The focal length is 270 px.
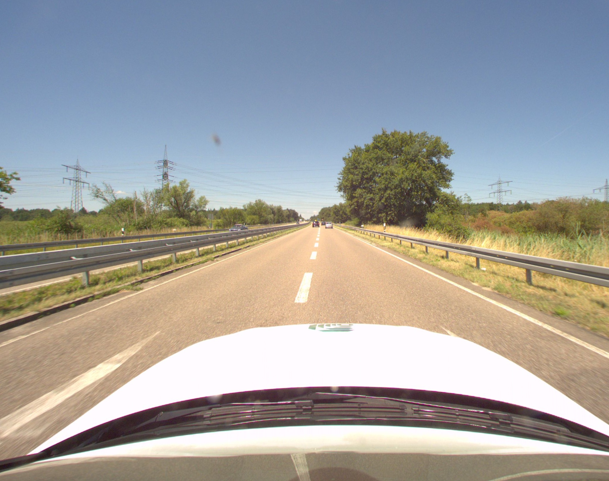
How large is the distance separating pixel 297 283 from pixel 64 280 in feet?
20.0

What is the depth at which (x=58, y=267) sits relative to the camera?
6.22 metres

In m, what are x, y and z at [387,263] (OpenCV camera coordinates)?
(2.99, 0.81, 9.60)

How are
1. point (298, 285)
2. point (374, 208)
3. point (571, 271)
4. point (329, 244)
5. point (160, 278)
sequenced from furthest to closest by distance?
point (374, 208), point (329, 244), point (160, 278), point (298, 285), point (571, 271)

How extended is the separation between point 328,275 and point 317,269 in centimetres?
125

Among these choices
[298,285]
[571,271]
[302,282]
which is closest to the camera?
[571,271]

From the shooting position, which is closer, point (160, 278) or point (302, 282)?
point (302, 282)

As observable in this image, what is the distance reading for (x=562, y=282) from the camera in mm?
6303

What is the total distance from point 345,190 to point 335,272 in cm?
3947

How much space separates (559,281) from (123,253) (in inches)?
477

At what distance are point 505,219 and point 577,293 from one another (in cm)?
5250

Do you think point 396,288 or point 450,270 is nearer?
point 396,288

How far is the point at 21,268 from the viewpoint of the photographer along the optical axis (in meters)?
5.48

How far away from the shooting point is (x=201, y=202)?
6288 centimetres

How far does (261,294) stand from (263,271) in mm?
2687

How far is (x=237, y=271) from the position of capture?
8953mm

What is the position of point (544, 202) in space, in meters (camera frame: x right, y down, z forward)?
(31.63, -4.82, 33.17)

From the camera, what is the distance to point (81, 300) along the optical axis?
19.6ft

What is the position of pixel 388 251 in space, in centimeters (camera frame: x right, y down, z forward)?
(434, 52, 1370)

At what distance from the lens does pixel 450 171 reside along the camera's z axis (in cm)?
4092

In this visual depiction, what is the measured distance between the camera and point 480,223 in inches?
1354

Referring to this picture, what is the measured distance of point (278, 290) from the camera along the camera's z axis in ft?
20.2
